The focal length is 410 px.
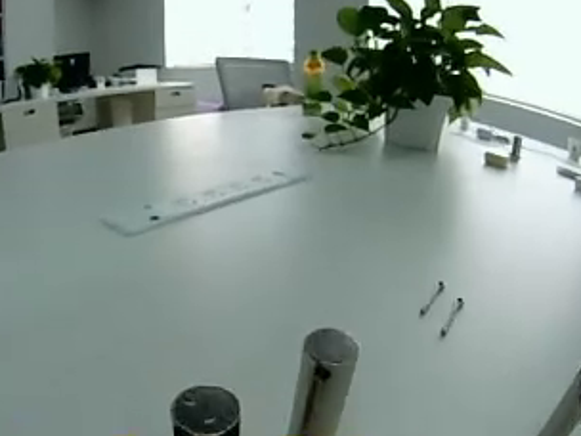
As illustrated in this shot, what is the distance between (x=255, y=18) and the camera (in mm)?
3155

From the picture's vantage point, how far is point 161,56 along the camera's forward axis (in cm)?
400.0

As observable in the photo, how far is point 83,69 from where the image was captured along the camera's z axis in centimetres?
313.0

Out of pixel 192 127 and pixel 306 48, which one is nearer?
pixel 192 127

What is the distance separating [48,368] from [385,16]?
859 mm

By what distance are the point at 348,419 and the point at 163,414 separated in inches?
3.54

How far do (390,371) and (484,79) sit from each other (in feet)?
8.05

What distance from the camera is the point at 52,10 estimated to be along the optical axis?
4.11 m

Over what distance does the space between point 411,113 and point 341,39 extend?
6.794 feet

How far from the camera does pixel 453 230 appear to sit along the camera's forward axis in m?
0.43

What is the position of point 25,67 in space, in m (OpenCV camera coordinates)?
(-1.978, -1.266, 2.519)

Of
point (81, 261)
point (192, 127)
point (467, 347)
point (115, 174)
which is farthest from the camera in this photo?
point (192, 127)

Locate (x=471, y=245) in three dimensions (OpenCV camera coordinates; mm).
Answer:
(192, 23, 395)

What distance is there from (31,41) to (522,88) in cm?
515.4

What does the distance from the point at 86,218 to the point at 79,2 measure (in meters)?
5.61

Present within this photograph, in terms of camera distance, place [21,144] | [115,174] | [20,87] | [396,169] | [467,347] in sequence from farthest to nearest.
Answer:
[20,87] → [21,144] → [396,169] → [115,174] → [467,347]

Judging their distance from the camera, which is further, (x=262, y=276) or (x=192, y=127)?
(x=192, y=127)

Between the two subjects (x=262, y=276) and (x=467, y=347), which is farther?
(x=262, y=276)

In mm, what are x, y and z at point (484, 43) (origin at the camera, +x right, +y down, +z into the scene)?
(1224, -1064, 2096)

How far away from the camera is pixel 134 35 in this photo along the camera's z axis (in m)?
4.18

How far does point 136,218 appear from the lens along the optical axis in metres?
0.38

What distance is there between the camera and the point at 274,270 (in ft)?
1.02

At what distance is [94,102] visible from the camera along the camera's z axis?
3.79 metres
